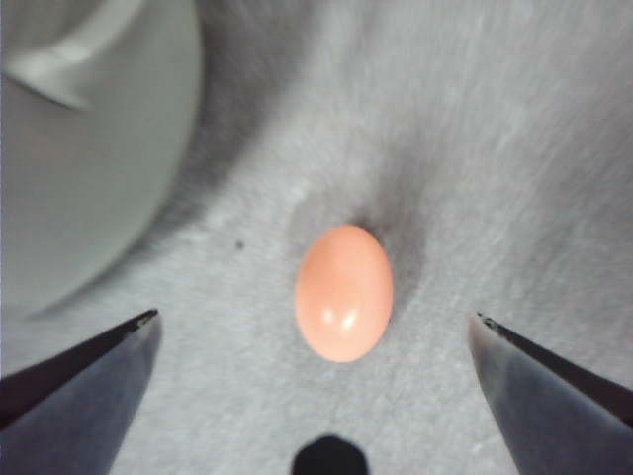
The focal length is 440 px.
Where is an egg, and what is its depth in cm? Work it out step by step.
Location: (344, 293)
Opposite edges: (344, 225), (344, 361)
Size in pixels = 361 - 225 = 136 px
Real size: about 5.8 cm
Depth = focal length * real size / size in pixels = 440 * 5.8 / 136 = 18.8 cm
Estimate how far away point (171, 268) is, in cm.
23.8
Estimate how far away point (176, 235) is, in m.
0.240
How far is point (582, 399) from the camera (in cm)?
8.7
